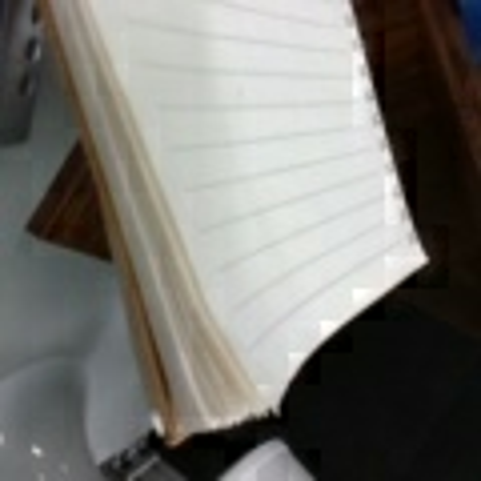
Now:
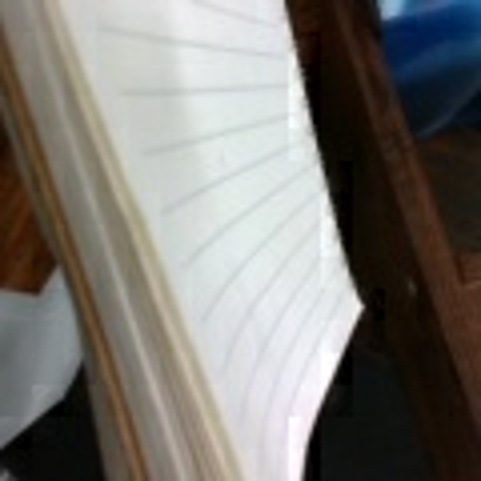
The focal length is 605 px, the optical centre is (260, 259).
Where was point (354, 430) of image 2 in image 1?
out of view
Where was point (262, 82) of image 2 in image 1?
[303, 45]
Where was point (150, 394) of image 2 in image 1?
[141, 237]
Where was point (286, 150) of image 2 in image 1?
[331, 105]
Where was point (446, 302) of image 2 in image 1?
out of view
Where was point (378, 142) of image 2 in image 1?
[458, 111]
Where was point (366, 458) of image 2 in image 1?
out of view
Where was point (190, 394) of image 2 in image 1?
[168, 236]
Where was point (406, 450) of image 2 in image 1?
out of view
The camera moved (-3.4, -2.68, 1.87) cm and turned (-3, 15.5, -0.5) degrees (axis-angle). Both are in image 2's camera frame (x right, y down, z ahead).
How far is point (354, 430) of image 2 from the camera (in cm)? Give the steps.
Match in image 1: out of view, so can't triangulate
Estimated depth ≈ 65.9 cm
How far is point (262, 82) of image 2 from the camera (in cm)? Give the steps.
Match in image 1: (303, 45)
Lens distortion: small
Without the rotation = (303, 45) rotated by (3, -15.5, 0.5) degrees = (139, 4)
Disparity in x = 139 − 262 = -123 px
Pixels from centre = 139 − 260 = -121 px
Depth = (focal length × move right − pixels from centre × move ahead) / disparity = (605 × (-3.4) − (-121) × 1.87) / (-123) = (-2057 − (-226.27)) / (-123) = -1830.73 / (-123) = 14.9 cm
